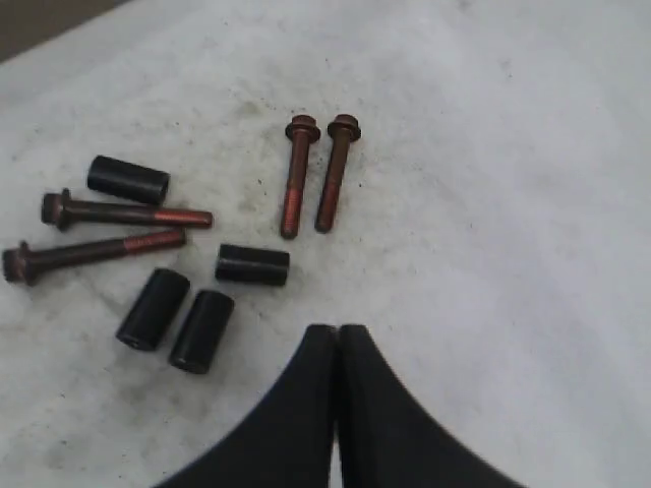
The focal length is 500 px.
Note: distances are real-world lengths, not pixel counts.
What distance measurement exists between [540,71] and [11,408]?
38.2cm

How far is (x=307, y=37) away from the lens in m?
0.334

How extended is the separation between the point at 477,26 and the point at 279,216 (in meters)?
0.232

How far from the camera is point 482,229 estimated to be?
11.71 inches

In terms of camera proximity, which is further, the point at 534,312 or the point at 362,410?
the point at 534,312

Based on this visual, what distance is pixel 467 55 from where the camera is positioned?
14.40 inches

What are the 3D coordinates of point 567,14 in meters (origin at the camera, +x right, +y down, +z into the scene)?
(0.198, -0.171, 0.418)

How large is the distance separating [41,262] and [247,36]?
186mm

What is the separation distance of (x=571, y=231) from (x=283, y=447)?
0.293 m

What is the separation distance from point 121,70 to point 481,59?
24.4 cm

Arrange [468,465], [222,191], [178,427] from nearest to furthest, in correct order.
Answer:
[468,465] → [178,427] → [222,191]

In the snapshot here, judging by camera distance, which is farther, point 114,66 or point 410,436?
point 114,66

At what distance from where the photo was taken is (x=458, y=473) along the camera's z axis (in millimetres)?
63

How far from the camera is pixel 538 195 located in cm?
32.1

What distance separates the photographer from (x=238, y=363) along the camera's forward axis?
0.227m

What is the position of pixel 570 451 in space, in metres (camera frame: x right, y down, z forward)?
(0.120, 0.113, 0.249)

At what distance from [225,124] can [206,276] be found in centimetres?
9.2

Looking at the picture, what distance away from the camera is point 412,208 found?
291mm

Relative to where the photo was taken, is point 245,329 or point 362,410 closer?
point 362,410

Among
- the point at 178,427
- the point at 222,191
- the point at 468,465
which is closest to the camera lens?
the point at 468,465

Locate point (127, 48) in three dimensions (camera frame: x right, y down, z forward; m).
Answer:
(-0.115, -0.101, 0.293)

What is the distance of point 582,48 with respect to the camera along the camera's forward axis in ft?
1.320

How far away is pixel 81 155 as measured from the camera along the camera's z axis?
0.834 ft
